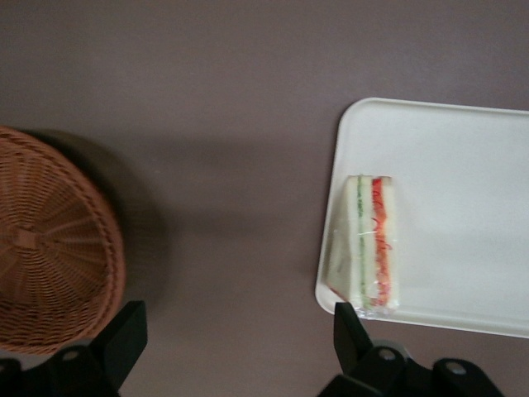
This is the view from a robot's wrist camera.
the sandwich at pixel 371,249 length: 152 millimeters
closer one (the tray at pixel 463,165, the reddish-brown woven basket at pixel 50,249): the tray
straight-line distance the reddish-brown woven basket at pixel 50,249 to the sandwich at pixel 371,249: 392 millimeters
